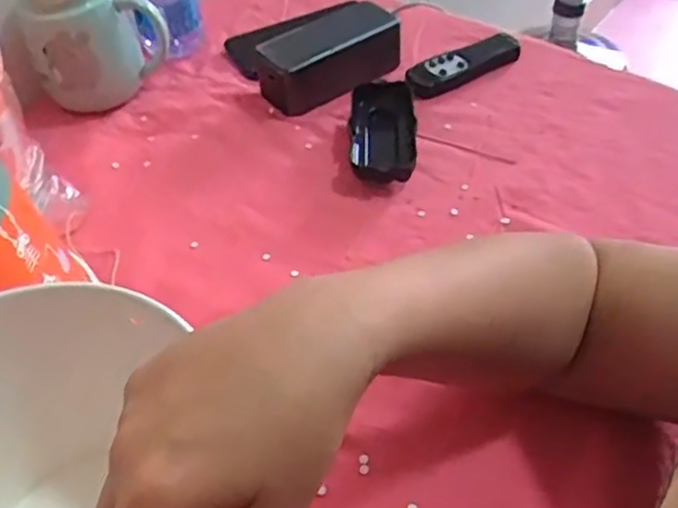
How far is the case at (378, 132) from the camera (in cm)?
55.1
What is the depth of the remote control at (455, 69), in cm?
61.9
